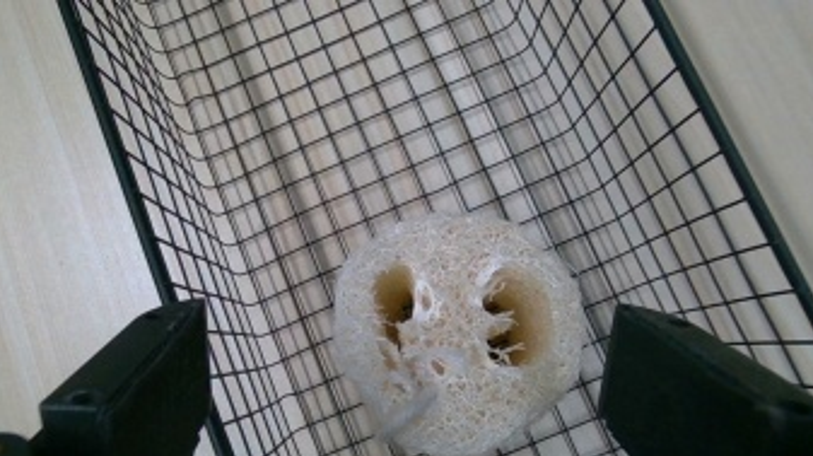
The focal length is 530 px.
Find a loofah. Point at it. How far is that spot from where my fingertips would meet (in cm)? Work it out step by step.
Where the fingertips would meet: at (395, 319), depth: about 11.2 cm
Loofah: at (459, 307), depth: about 12.9 cm
Ahead = object depth - fingertip depth = 12.9 - 11.2 = 1.7 cm
Right of the fingertips: about 1.7 cm
Down from the fingertips: about -0.2 cm
Straight-line distance = sqrt(ahead^2 + right^2 + down^2) = sqrt(1.7^2 + 1.7^2 + (-0.2)^2) = 2.4 cm
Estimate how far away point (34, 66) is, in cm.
23.4
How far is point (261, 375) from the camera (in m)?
0.210
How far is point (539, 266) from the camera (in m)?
0.130
